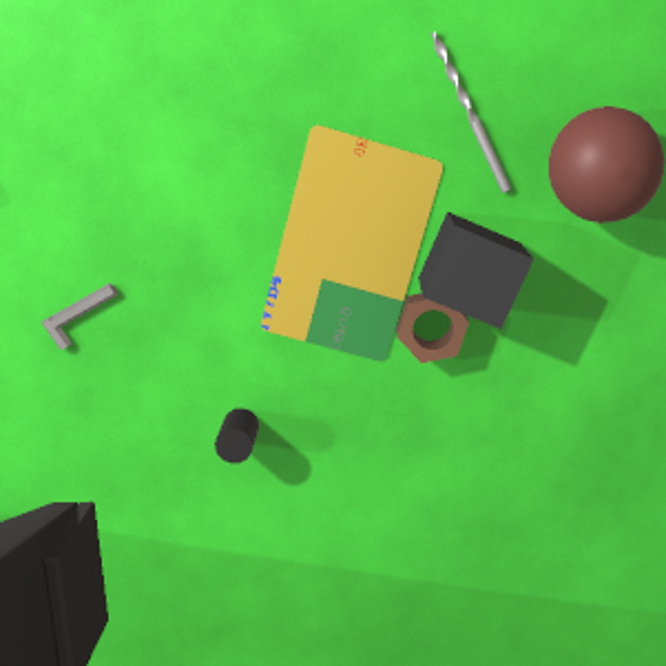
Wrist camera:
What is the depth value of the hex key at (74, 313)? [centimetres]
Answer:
The camera is separated from the hex key at (74, 313) by 40 centimetres.
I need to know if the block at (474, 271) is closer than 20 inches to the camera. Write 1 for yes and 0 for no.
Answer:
1
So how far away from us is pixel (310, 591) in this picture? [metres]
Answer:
Pixel (310, 591) is at a depth of 0.44 metres.
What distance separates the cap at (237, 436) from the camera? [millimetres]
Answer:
The cap at (237, 436) appears at a camera distance of 395 millimetres.
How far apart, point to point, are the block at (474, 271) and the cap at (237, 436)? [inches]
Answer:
distance from the block at (474, 271) to the cap at (237, 436) is roughly 5 inches
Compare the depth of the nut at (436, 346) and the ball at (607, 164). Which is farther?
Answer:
Of the nut at (436, 346) and the ball at (607, 164), the one with the larger depth is the nut.
